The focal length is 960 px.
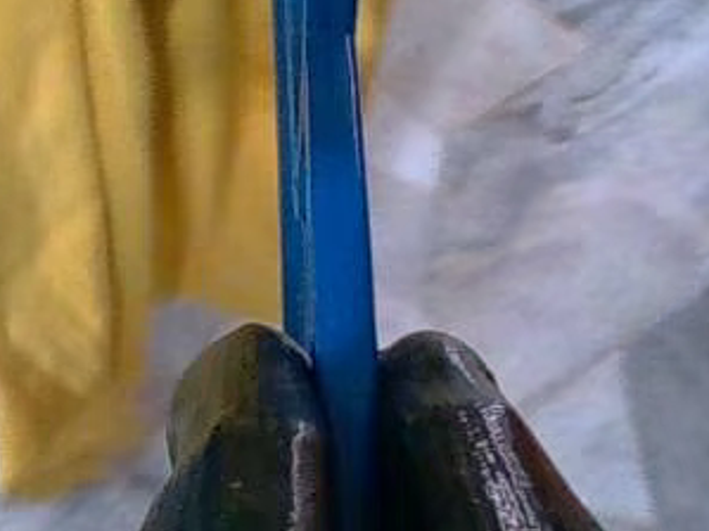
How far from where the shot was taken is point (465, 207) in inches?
37.22

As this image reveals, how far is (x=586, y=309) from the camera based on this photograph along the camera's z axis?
34.45 inches

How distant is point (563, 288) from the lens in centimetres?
88.9

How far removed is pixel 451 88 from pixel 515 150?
10.5cm

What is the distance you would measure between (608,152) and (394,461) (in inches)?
36.60

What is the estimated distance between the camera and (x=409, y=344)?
0.300ft

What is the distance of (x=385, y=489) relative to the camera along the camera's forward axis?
7.7 centimetres

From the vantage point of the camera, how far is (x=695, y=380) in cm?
83.3

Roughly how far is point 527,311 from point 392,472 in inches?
32.14

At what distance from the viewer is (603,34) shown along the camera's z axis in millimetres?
1049

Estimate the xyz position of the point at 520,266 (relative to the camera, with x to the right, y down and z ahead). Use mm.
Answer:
(152, 3, 904)

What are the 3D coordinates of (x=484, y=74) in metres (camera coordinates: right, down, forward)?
(0.134, -0.197, 1.035)

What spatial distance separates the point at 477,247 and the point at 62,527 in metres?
0.46

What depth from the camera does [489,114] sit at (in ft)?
3.30

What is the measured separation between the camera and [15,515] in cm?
81.3

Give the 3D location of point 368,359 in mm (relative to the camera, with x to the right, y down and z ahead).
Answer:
(1, 9, 86)
